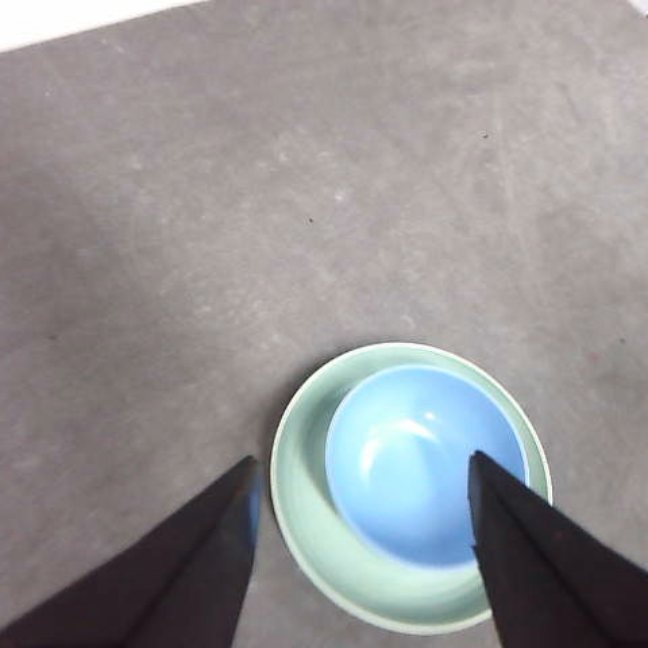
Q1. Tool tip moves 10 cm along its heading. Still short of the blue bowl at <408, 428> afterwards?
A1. Yes

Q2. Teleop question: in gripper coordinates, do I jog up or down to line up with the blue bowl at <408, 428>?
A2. Down

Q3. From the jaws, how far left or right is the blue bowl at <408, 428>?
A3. Right: 0.030 m

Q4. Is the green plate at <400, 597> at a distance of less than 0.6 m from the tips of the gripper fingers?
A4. Yes

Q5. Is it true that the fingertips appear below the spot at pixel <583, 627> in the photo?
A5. No

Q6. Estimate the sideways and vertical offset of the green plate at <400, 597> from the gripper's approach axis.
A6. Right: 0.021 m, down: 0.237 m

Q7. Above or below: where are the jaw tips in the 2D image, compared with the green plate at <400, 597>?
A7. Above

